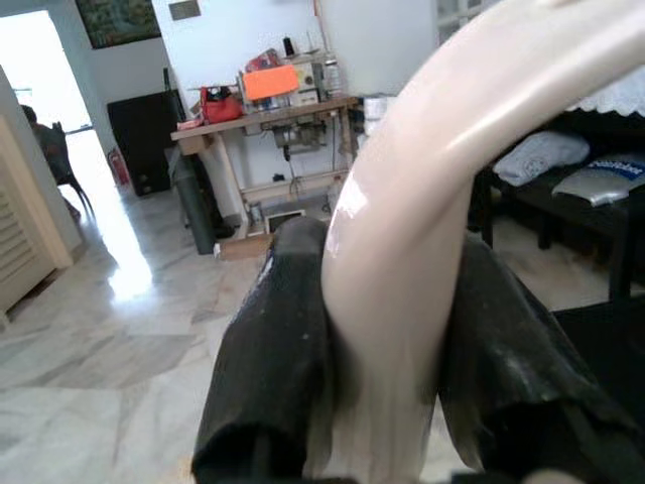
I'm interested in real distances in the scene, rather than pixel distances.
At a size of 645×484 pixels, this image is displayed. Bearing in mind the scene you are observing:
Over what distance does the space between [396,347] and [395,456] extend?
3.1cm

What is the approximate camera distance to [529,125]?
71mm

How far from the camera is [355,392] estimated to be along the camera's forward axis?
0.224 feet

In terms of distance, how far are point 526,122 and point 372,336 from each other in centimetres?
4.6

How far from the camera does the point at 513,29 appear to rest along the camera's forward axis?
0.213ft

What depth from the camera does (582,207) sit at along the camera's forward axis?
0.98 m

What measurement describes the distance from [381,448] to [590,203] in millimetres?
1081

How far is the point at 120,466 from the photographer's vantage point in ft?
3.40

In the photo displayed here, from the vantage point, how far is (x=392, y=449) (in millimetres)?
78

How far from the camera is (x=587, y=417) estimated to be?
0.07 meters

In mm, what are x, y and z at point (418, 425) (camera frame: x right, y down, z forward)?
(19, 38, 81)

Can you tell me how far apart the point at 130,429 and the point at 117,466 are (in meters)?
0.12

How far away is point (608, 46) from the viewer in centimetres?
5.8

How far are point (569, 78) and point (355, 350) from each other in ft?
0.18

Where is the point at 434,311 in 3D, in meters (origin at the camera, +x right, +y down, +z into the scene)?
(0.017, 0.011, 0.062)

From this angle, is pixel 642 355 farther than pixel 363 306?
Yes

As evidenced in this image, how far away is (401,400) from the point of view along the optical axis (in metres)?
0.07

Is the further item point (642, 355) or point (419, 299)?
point (642, 355)

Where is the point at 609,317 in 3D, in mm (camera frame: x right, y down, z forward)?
(634, 174, 895)
